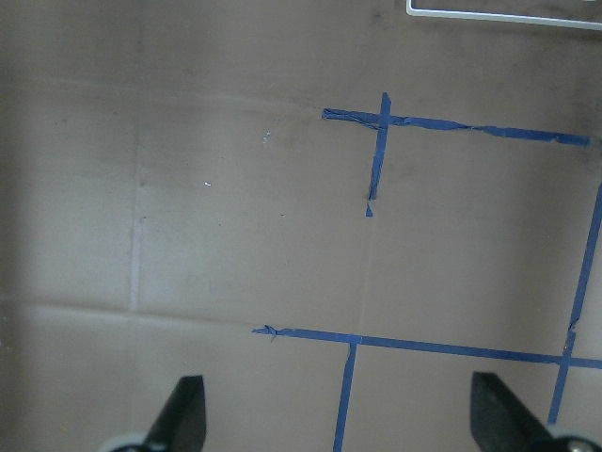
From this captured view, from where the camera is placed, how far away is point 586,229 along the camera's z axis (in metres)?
0.464

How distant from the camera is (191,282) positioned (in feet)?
1.573

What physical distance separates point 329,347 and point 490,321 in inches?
7.07

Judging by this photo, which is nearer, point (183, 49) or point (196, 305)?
point (183, 49)

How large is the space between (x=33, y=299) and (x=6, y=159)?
155 mm

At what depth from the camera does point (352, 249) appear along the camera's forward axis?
47.1 cm

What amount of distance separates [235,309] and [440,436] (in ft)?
0.917

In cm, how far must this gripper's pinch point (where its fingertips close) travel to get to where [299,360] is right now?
34.6

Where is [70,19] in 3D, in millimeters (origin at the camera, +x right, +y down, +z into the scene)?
(-234, -207, 436)

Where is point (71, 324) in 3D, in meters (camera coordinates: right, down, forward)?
(-0.259, 0.110, 0.489)

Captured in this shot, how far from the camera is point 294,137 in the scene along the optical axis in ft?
1.485

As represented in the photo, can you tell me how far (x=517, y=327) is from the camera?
483mm

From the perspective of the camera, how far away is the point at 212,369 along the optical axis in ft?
1.626

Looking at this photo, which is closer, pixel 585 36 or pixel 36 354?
pixel 585 36

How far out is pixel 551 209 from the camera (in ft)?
1.514

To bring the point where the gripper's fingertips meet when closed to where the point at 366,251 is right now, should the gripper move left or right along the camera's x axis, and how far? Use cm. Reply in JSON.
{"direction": "right", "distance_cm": 5.6}

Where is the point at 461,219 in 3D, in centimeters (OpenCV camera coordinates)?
(16.8, -0.6, 46.4)

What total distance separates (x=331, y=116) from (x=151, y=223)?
22.1 centimetres

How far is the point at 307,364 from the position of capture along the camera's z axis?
19.42 inches

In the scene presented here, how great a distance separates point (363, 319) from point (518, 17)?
345 millimetres

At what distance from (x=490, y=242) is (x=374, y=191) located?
5.36 inches

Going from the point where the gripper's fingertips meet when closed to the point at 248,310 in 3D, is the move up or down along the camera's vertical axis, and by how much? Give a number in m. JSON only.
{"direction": "down", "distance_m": 0.035}

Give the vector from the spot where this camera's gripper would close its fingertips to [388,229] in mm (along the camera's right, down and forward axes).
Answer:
(79, -54, 307)

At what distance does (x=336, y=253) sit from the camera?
472 millimetres
